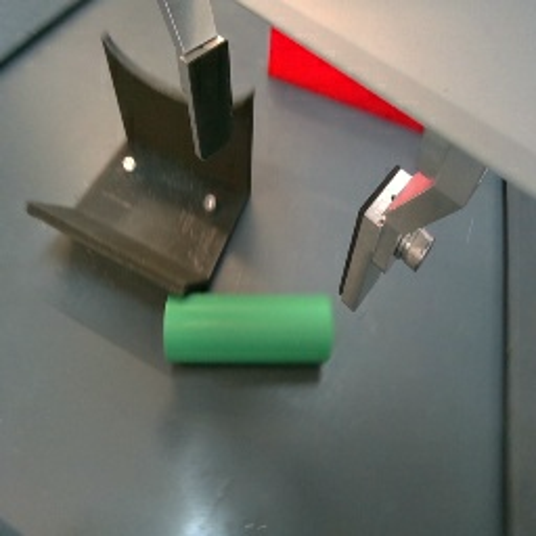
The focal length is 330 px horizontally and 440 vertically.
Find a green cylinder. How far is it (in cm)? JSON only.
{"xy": [197, 327], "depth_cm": 19.0}
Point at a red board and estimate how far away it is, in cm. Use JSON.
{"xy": [292, 61], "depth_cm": 33.7}
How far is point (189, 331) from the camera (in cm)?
19.0
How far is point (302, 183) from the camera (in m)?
0.289
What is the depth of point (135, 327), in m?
0.220
